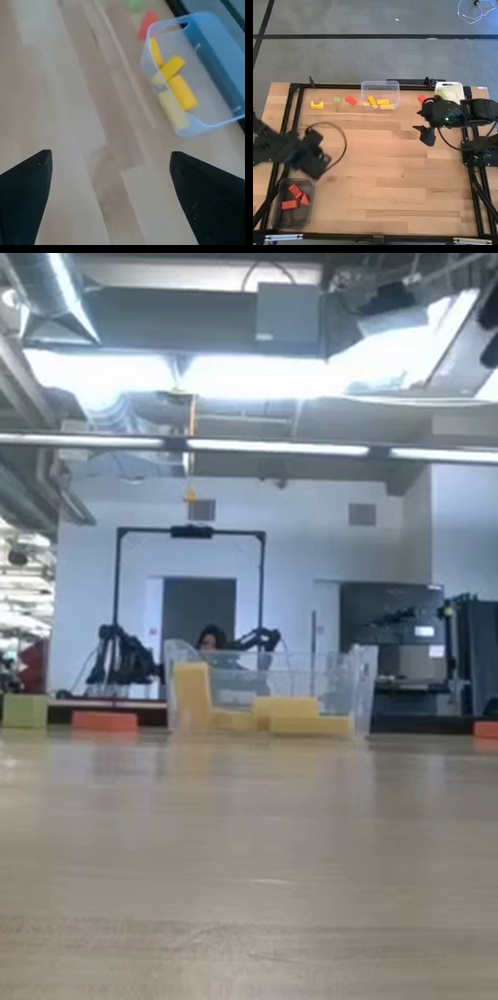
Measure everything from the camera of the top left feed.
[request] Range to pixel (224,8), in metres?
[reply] Maybe 1.864 m.
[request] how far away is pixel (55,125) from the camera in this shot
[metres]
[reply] I'd say 0.374 m.
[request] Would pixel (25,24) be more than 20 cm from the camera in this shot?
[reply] yes
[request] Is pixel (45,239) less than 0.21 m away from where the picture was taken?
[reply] no
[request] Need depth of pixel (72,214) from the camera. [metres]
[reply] Roughly 0.329 m from the viewpoint.
